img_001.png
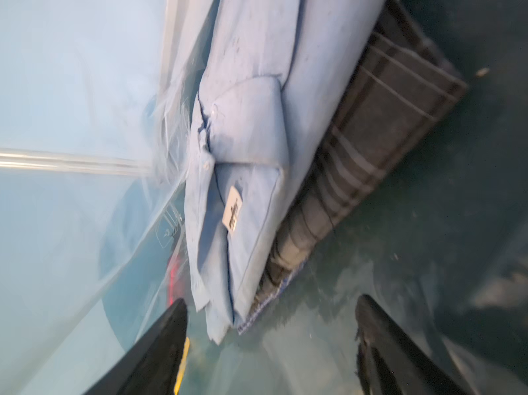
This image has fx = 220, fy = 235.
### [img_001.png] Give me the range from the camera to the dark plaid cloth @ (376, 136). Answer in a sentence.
From the lens, the dark plaid cloth @ (376, 136) is about 87 mm away.

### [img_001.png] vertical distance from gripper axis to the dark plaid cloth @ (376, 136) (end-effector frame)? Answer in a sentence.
The gripper's vertical error to the dark plaid cloth @ (376, 136), expressed in its own frame, is 67 mm up.

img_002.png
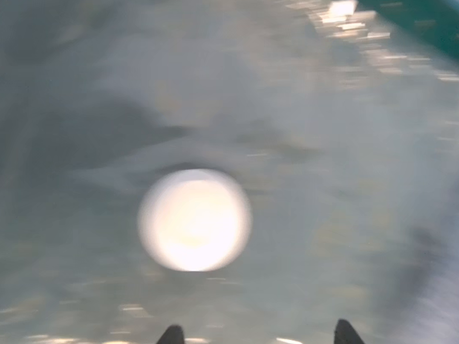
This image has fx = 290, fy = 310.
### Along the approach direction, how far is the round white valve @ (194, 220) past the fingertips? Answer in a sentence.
Depth-wise, along the approach, the round white valve @ (194, 220) lies in front of the fingers by 61 mm.

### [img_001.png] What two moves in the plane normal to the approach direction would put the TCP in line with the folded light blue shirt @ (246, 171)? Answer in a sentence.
Aiming the tool tip at the folded light blue shirt @ (246, 171) without moving forward requires 15 mm left and 40 mm up.

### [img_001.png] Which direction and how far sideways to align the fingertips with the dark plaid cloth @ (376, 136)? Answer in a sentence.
Measured left/right from the fingertips, the dark plaid cloth @ (376, 136) sits 39 mm right.

